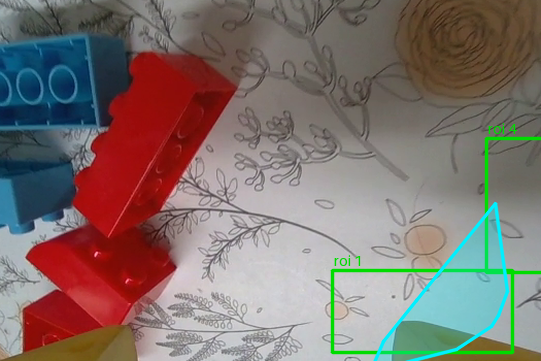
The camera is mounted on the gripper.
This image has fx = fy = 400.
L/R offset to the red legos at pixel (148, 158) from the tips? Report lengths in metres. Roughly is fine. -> 0.04 to the left
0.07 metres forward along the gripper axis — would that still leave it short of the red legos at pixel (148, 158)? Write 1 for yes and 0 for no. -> 0
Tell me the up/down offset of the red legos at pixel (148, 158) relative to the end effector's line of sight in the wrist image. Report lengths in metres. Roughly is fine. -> 0.03 up
